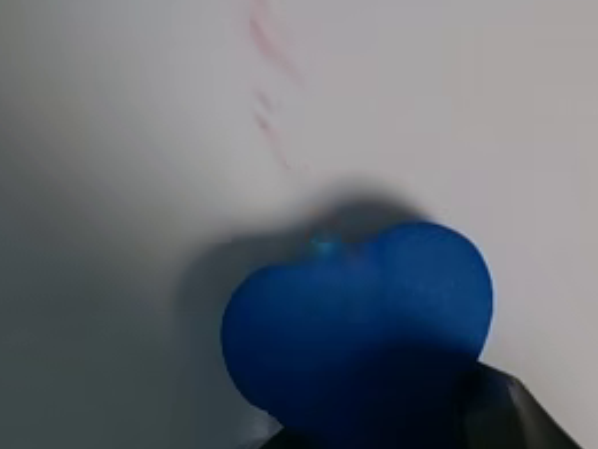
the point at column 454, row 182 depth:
5.7 inches
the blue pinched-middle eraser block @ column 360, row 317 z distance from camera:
5.1 inches
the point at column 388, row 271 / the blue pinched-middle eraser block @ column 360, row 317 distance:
0.3 inches
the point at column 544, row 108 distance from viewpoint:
5.5 inches
